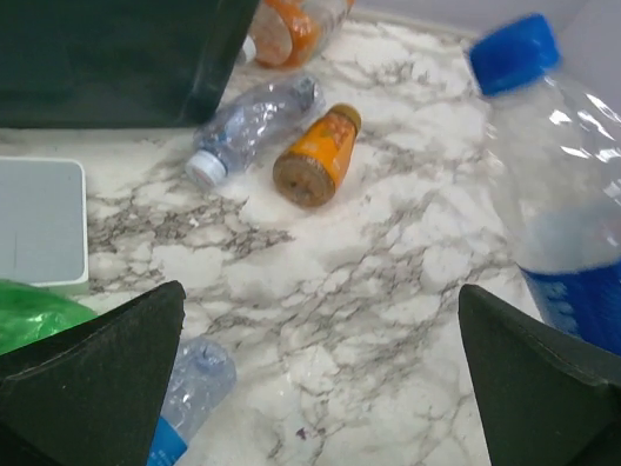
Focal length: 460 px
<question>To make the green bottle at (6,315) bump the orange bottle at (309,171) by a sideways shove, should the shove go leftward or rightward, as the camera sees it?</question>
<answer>rightward</answer>
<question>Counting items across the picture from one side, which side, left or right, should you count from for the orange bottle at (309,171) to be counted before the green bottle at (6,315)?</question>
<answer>right</answer>
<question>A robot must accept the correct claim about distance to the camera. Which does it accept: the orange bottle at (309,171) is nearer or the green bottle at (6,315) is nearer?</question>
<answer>the green bottle is nearer</answer>
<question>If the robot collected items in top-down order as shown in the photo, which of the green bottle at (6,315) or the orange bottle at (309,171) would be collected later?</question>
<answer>the green bottle</answer>
